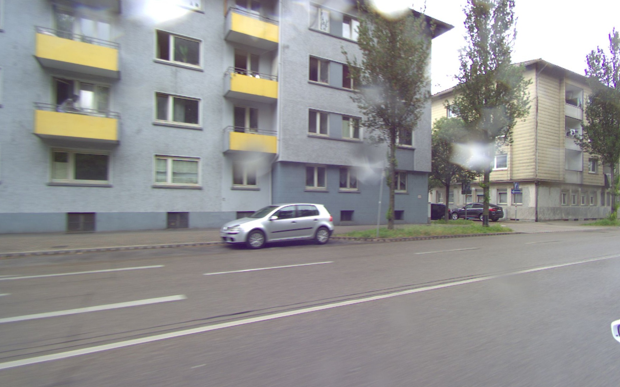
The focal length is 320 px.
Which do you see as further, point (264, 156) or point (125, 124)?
point (264, 156)

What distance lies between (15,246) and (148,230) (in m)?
4.71

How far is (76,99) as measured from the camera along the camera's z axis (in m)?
13.1

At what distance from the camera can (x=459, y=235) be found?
14.9m

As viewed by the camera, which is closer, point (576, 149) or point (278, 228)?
point (278, 228)

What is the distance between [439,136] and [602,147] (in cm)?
1464

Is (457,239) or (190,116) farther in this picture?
(190,116)

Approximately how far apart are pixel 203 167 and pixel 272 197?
3.66m

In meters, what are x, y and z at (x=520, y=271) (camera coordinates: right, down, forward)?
(4.47, 1.60, 6.79)

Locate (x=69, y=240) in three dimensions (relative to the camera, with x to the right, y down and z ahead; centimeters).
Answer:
(-798, 150, 1081)

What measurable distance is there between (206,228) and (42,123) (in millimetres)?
7097

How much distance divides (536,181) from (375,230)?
870 inches

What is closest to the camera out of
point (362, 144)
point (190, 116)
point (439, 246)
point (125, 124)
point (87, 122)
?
point (439, 246)

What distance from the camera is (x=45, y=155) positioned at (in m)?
12.7

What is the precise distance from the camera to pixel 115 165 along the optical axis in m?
13.8

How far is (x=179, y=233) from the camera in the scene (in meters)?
13.1

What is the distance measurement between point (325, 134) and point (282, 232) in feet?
26.1

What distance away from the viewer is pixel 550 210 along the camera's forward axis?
94.3 feet

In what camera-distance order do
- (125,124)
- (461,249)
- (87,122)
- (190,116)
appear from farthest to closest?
(190,116) > (125,124) > (87,122) > (461,249)

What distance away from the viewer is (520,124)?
28239mm

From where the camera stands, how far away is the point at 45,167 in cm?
1267

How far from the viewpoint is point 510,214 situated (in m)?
28.9

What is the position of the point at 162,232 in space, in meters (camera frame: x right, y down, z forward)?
(-6.06, 1.54, 13.34)
